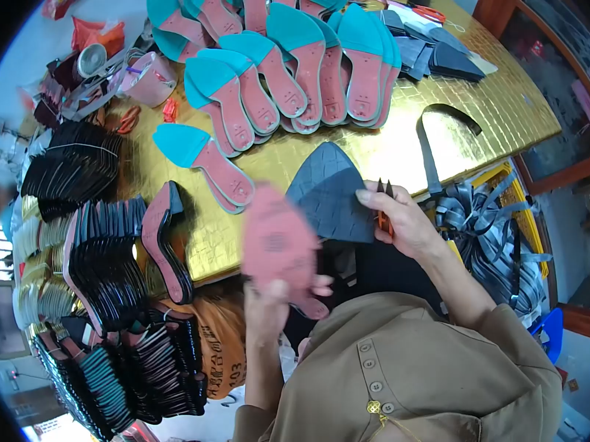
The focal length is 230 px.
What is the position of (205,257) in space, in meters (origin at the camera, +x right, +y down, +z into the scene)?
(-0.172, 0.069, 0.409)

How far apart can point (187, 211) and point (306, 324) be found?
1.137 feet

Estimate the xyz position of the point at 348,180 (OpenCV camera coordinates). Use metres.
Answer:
(0.062, -0.048, 0.260)

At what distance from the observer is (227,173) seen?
1.283 ft

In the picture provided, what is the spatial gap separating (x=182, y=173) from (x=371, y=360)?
479mm

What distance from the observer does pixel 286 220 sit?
218 mm

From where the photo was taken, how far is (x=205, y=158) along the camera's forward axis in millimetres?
408

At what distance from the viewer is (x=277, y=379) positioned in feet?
0.954

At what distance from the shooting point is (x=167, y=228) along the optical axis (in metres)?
0.387

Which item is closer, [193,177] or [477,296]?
[477,296]

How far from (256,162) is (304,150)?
0.297 ft

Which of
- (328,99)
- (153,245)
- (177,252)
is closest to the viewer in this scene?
(328,99)

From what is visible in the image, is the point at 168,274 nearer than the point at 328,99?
No

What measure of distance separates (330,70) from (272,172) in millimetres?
210

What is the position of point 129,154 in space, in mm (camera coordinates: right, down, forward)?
(-482, -197, 509)

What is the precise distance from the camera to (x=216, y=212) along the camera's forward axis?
0.412 m

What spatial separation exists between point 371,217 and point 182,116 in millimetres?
497

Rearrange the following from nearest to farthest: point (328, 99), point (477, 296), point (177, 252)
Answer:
point (477, 296) < point (328, 99) < point (177, 252)

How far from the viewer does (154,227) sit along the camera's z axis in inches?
14.75

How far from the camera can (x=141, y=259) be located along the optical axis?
45.3cm

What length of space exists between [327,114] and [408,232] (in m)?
0.228

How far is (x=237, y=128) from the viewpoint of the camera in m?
0.391

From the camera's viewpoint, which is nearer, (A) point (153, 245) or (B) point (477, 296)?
(B) point (477, 296)
